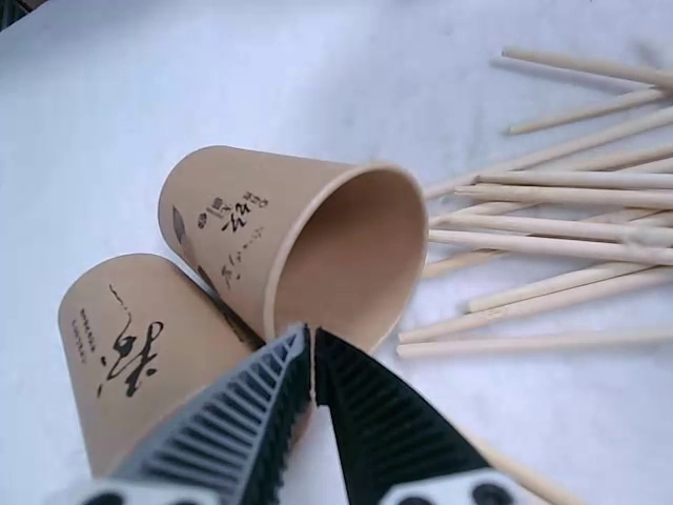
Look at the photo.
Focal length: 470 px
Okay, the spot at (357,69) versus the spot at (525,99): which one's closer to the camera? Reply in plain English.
Pretty sure it's the spot at (525,99).

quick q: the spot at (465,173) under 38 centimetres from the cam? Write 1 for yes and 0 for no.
1

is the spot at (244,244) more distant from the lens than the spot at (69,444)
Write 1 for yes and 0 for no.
0

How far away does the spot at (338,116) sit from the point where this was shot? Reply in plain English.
24.2 centimetres.

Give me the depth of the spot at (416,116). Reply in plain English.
Somewhere near 22.5 centimetres.

